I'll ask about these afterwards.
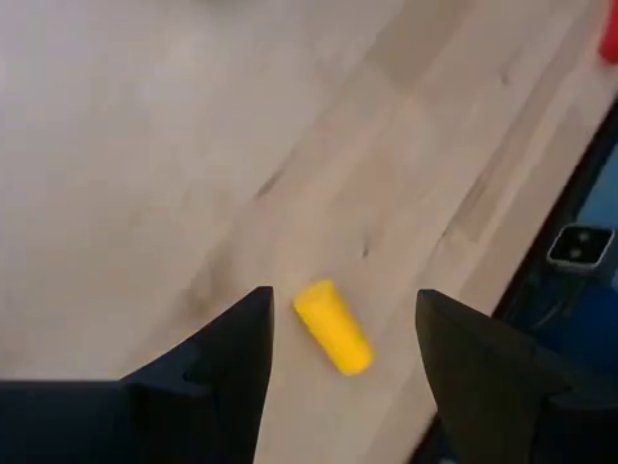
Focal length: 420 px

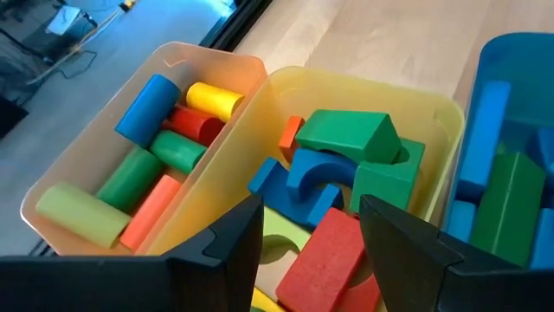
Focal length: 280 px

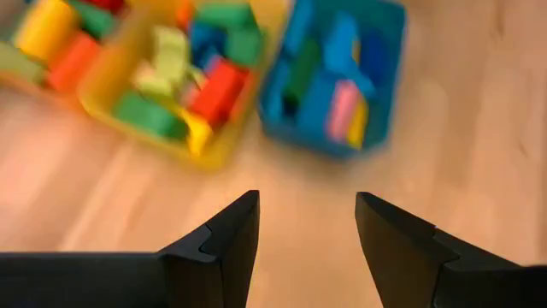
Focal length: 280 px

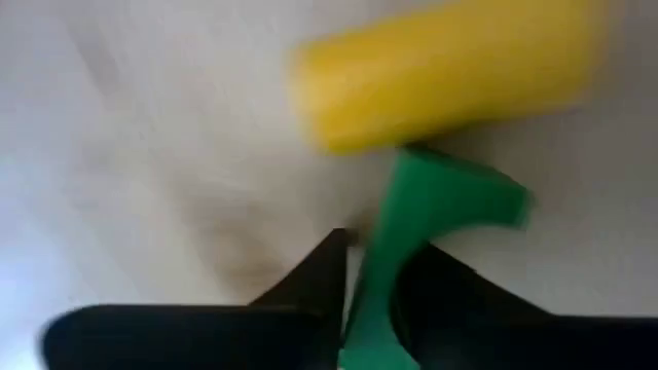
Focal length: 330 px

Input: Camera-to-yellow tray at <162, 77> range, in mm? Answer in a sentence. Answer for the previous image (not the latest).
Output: I'd estimate 256 millimeters.
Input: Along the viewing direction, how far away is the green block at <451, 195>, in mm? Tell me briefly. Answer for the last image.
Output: 79 millimeters from the camera.
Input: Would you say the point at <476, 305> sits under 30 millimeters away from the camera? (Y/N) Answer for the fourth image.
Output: N
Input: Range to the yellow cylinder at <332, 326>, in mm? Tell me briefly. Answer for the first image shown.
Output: Somewhere near 276 millimeters.
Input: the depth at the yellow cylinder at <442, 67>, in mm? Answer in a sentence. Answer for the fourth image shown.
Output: It's roughly 69 millimeters from the lens.
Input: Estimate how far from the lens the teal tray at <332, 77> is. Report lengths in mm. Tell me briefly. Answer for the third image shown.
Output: 296 millimeters from the camera.
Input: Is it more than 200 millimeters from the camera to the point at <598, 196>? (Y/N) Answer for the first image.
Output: Y
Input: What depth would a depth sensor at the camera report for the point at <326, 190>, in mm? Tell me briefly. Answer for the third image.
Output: Somewhere near 300 millimeters.
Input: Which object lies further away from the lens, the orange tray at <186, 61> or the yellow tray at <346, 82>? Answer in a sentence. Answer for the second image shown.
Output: It's the orange tray.
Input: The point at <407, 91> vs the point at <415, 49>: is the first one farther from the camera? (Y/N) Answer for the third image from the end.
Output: N
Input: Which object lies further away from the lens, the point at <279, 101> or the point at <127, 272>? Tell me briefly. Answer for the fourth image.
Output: the point at <127, 272>
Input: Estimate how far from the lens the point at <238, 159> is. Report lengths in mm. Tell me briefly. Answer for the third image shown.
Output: 295 millimeters or so.
